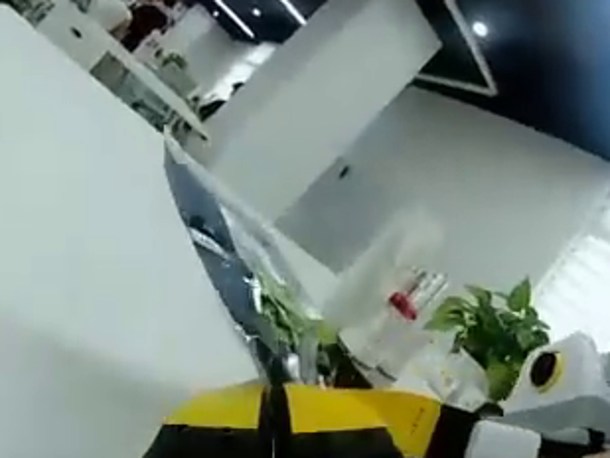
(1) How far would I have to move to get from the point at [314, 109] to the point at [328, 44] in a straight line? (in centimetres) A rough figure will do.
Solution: 48 cm
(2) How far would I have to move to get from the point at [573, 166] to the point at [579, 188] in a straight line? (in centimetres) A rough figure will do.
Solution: 21 cm
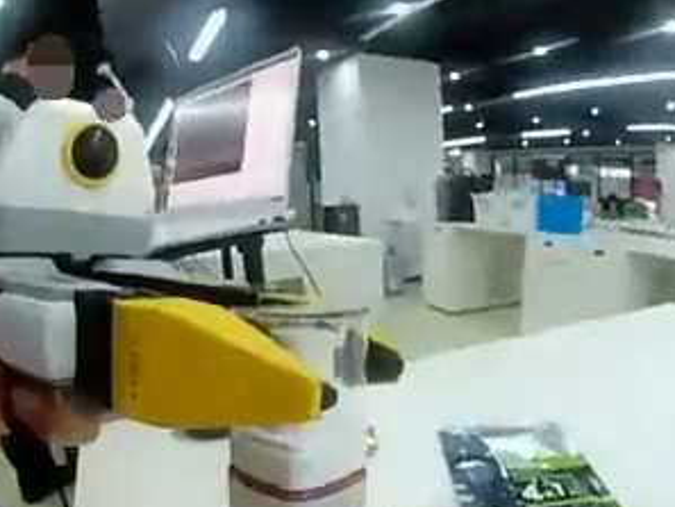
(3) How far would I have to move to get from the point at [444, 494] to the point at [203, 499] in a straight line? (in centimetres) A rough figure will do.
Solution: 17 cm
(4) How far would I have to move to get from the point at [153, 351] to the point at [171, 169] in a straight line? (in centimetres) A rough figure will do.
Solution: 82 cm
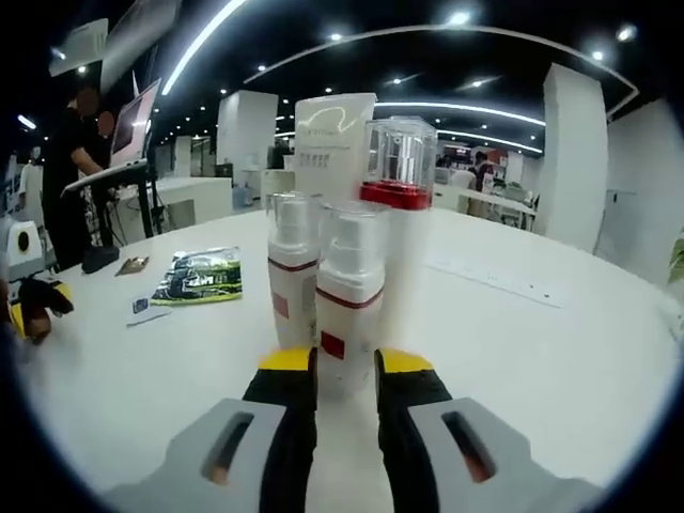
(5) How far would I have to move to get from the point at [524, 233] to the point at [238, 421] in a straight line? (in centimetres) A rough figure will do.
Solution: 87 cm
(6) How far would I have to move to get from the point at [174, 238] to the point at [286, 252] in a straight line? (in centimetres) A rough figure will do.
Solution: 41 cm
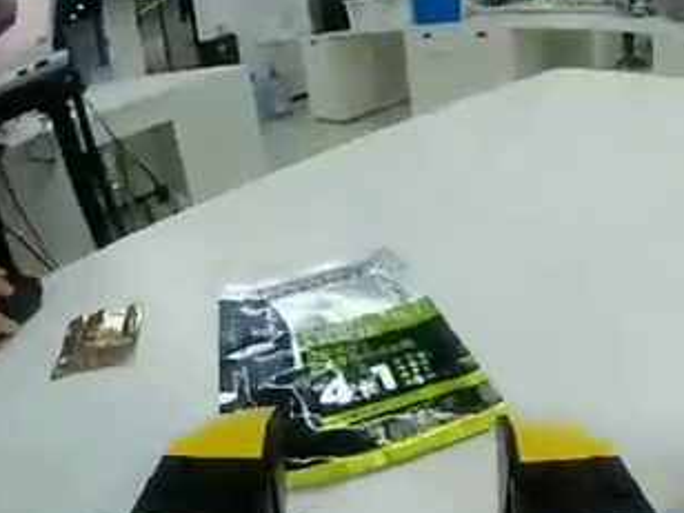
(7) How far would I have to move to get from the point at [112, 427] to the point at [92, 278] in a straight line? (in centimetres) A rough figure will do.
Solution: 18 cm
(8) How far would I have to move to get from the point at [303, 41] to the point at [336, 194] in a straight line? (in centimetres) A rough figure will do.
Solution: 348 cm
